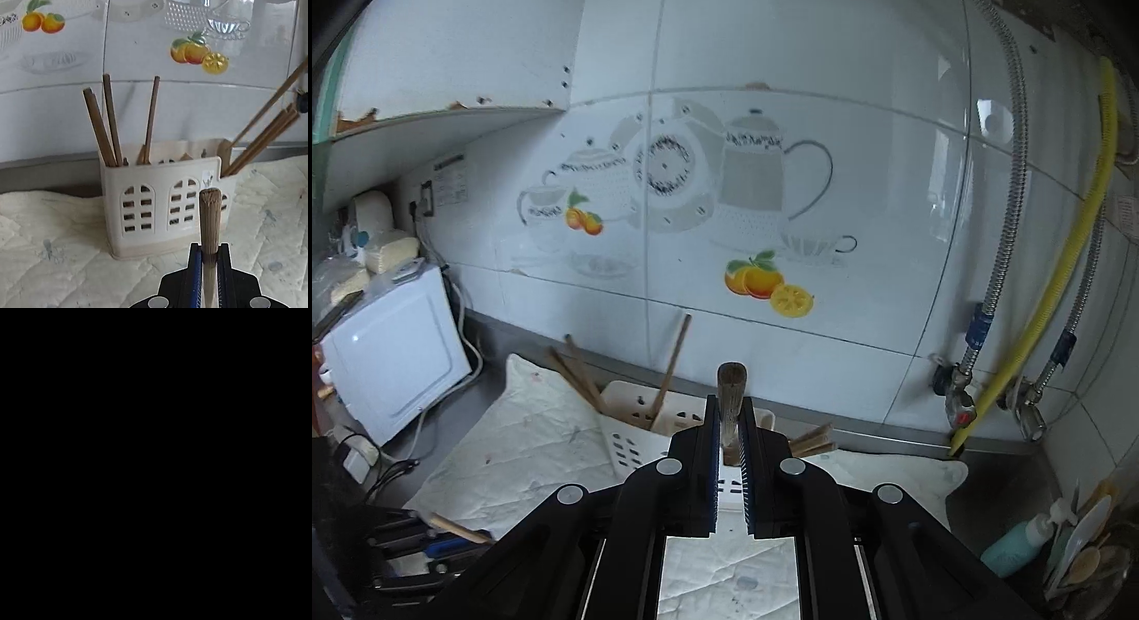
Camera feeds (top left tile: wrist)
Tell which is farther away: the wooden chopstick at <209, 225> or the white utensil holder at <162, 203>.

the white utensil holder

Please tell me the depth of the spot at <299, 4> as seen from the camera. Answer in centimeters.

~38.6 cm

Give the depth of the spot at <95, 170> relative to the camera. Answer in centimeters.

~40.4 cm

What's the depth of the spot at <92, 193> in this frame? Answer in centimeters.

~41.0 cm

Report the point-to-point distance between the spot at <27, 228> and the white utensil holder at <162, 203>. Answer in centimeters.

~22.7 cm

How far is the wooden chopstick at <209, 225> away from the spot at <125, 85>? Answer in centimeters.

~31.7 cm

